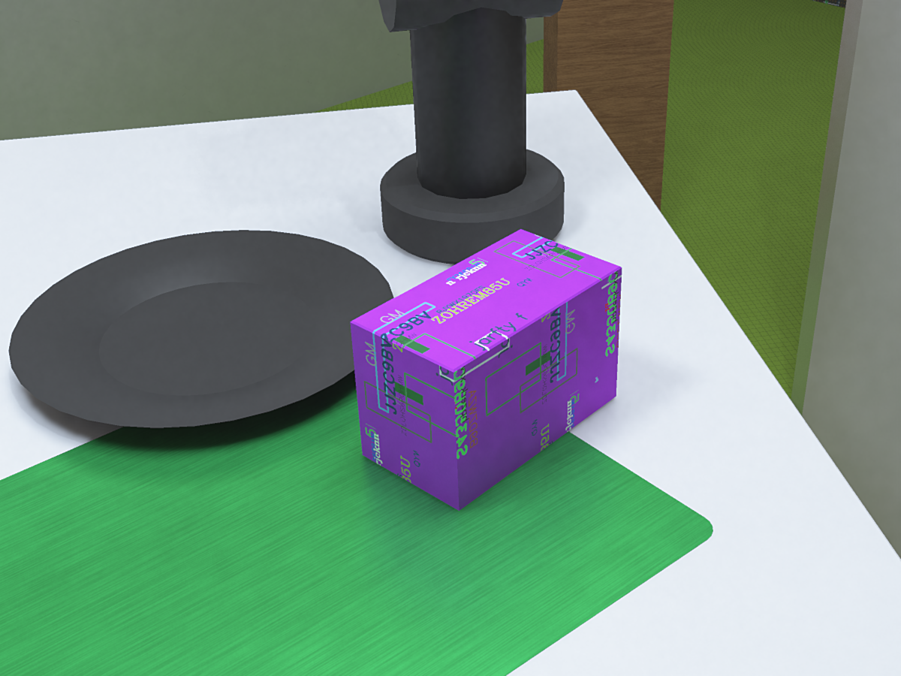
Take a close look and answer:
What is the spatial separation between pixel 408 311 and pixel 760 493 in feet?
0.595

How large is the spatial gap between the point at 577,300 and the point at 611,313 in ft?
0.113

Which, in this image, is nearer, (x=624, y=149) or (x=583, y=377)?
(x=583, y=377)

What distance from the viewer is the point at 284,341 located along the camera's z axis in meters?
0.669

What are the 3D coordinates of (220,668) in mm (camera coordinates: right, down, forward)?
(-90, 129, 472)

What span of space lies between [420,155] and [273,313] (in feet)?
0.469

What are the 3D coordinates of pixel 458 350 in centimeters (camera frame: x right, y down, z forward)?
(0.3, 0.5, 51.9)

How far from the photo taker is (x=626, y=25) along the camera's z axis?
7.584ft

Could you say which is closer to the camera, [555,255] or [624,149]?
[555,255]

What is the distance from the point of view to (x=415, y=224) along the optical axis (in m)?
0.741

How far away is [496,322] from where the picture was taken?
538mm

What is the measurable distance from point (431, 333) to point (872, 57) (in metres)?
0.638

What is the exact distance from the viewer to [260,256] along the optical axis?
29.16 inches

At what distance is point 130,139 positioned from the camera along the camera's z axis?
0.941 metres

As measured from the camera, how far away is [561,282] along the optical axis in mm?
566

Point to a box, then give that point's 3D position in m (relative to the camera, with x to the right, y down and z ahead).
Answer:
[486,364], at (0.016, 0.012, 0.522)

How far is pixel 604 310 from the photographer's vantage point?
1.902 feet

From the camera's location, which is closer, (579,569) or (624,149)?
(579,569)
